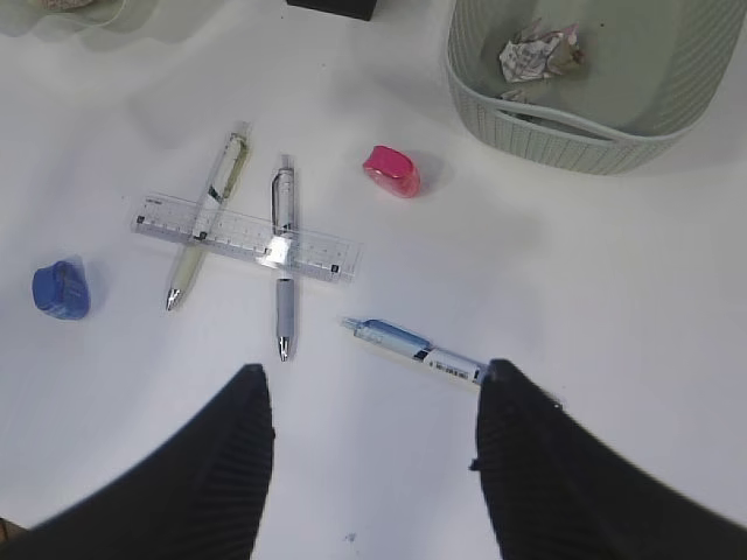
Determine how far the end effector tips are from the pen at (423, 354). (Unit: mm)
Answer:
The separation between the fingertips and the pen at (423, 354) measures 255mm.
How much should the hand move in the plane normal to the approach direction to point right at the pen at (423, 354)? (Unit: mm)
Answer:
To center the pen at (423, 354) on the tool axis, the gripper moves 38mm right and 137mm down.
